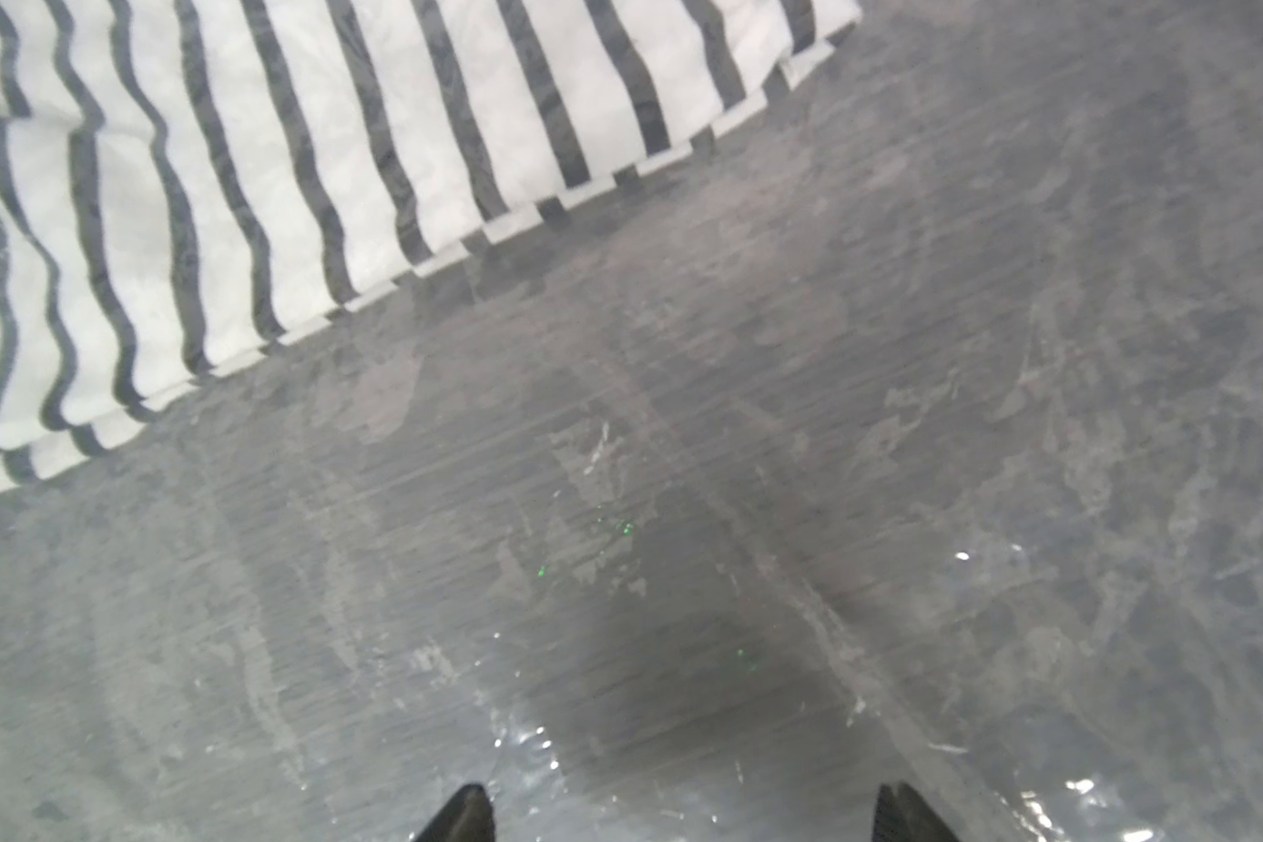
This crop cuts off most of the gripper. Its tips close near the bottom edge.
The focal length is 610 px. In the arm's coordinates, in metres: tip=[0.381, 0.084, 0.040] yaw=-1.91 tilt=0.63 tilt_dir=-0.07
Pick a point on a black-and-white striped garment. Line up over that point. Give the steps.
Black-and-white striped garment: at (198, 124)
Spot straight below the gripper: (730, 761)
Error right in the image ≈ -0.126 m
Error up in the image ≈ 0.133 m
Image right, in the arm's axes = (cos(yaw), sin(yaw)) = (cos(-1.91), sin(-1.91)) = (-0.333, -0.943)
Image up, in the arm's axes = (-sin(yaw), cos(yaw)) = (0.943, -0.333)
Move = error right × image right + error up × image up = -0.126 × (-0.333, -0.943) + 0.133 × (0.943, -0.333) = (0.167, 0.075) m
New position = tip + move = (0.381, 0.084) + (0.167, 0.075) = (0.548, 0.159) m
Length of the move = √(0.167² + 0.075²) = 0.183 m
Lined up before the move (within 0.02 m)? 0.183 ≥ 0.02, so no
